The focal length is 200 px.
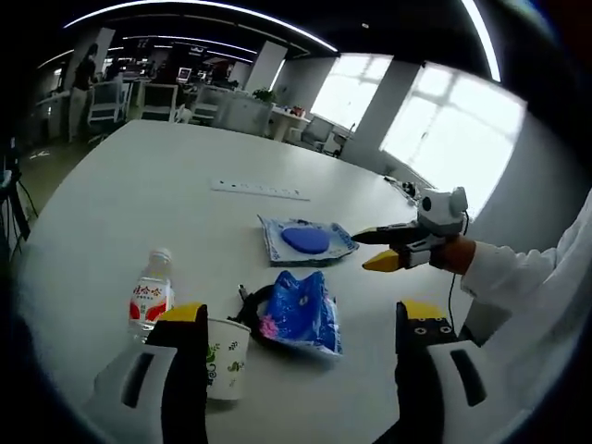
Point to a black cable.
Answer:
[251,314]

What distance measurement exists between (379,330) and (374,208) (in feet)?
1.877

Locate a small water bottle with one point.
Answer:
(153,294)

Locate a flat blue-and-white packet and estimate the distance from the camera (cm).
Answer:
[308,240], 39.9 cm

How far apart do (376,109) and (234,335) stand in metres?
3.387

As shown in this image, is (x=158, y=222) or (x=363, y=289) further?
(x=363, y=289)

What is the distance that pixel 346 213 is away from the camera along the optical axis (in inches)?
24.48

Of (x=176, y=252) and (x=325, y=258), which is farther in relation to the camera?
(x=325, y=258)

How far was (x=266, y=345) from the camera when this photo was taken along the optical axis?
209 millimetres

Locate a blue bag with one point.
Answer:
(306,310)

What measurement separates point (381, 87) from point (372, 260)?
135.45 inches

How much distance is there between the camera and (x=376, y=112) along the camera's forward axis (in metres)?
2.673

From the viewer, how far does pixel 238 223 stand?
1.231 ft

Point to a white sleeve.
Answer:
(519, 277)

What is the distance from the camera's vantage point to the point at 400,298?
381mm

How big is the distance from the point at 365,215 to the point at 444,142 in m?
2.177

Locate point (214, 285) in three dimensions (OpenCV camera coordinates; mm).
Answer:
(-125, 93, 248)

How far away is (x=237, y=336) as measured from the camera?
0.156m

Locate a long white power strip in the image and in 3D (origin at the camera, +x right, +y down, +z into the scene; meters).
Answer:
(259, 191), at (-0.113, -0.077, 0.509)

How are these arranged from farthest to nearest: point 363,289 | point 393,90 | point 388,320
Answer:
point 393,90, point 363,289, point 388,320

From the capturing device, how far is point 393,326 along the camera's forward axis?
12.00 inches

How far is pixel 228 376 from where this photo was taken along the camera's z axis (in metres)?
0.123

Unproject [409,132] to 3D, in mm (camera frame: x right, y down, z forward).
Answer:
(1516, -1233, 2260)
